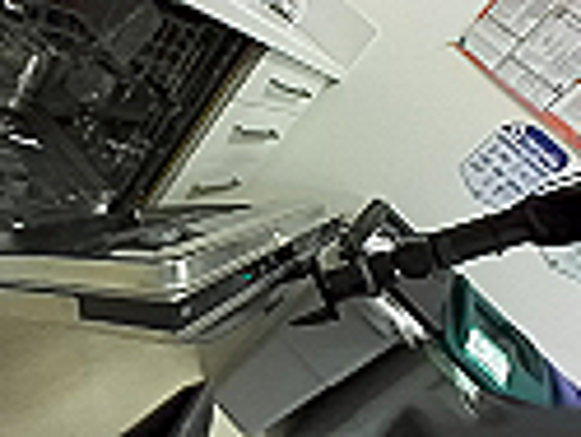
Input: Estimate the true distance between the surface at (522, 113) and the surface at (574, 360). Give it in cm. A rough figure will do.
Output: 78
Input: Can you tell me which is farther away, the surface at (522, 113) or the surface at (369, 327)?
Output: surface at (522, 113)
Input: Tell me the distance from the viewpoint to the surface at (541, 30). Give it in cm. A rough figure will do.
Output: 123
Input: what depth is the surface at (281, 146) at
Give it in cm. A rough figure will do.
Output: 160
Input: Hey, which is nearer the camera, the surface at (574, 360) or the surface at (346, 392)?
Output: surface at (346, 392)
